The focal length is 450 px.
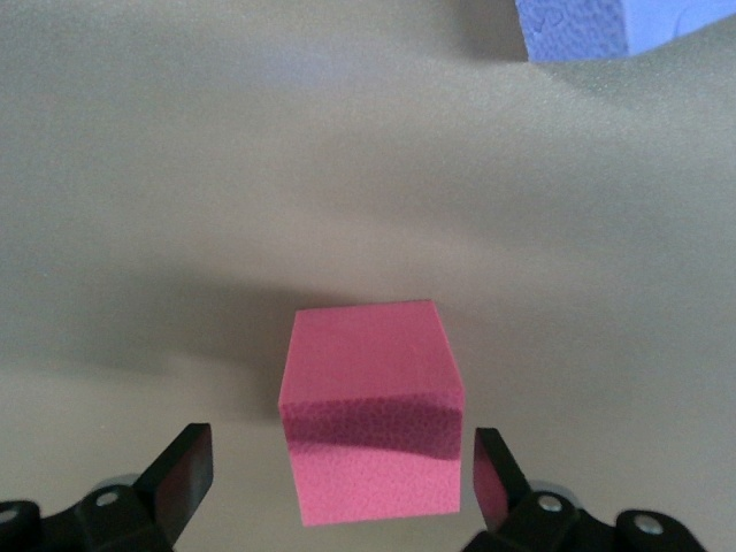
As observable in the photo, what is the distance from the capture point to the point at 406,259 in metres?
0.182

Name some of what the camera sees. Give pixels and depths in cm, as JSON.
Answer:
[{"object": "purple block", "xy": [620, 29], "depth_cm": 10.4}]

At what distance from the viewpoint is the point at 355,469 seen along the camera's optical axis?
150mm

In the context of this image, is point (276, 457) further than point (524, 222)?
Yes

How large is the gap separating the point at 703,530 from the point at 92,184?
37.3cm

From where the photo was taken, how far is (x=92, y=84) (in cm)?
14.9

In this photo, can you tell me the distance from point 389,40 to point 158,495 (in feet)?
0.502

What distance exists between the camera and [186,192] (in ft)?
0.545

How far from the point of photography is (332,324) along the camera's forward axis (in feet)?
0.582

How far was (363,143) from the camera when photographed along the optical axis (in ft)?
0.532

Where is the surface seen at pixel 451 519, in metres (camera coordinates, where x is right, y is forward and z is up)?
(0.045, 0.252, -0.136)

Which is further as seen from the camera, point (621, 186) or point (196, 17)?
point (621, 186)

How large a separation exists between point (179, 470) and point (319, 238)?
94 mm

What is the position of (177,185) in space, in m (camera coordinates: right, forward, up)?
(-0.072, 0.165, 0.035)

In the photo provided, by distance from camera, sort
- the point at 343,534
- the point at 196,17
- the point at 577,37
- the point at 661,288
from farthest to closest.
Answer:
the point at 343,534 > the point at 661,288 > the point at 196,17 > the point at 577,37

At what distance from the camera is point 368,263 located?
183 millimetres

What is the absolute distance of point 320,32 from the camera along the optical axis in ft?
0.480

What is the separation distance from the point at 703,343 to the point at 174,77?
9.91 inches
